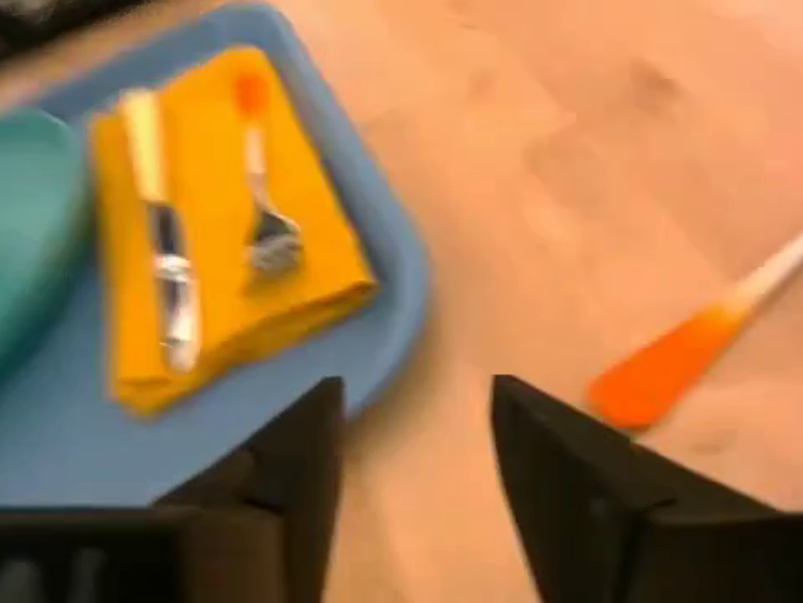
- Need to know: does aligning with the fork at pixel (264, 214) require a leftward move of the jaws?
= yes
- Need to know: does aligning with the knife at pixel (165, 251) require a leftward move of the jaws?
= yes
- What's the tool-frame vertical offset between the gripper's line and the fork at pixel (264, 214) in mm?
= 7 up
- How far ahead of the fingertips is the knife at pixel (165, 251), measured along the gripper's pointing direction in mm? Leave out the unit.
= 156
